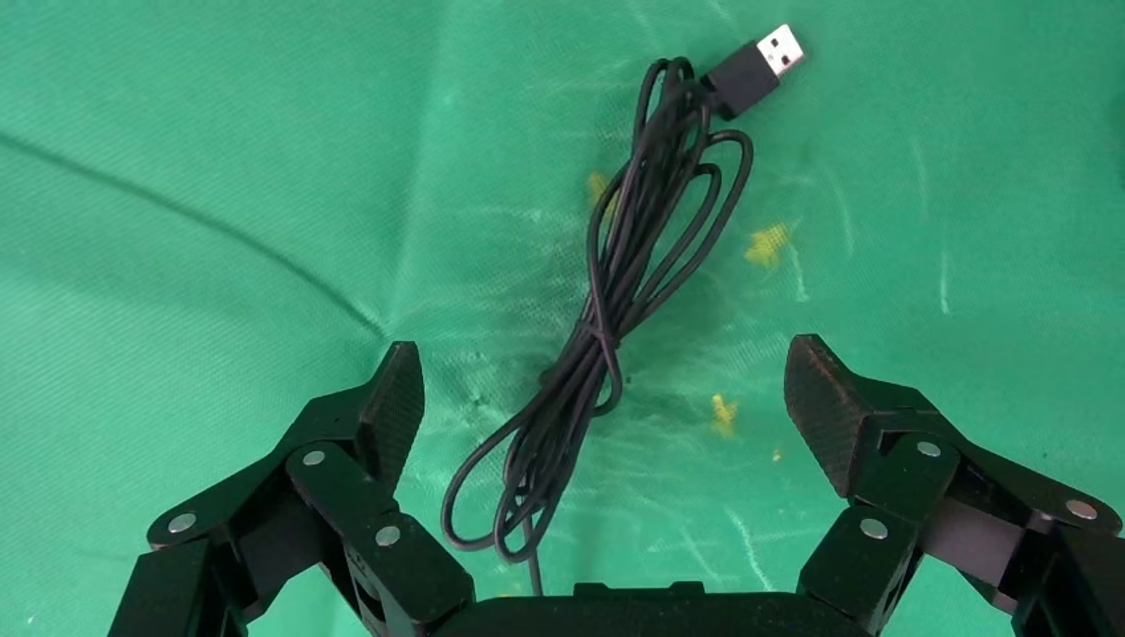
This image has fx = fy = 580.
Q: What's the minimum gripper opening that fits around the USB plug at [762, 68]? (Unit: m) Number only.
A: 0.015
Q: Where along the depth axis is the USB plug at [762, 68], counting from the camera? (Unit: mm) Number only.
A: 163
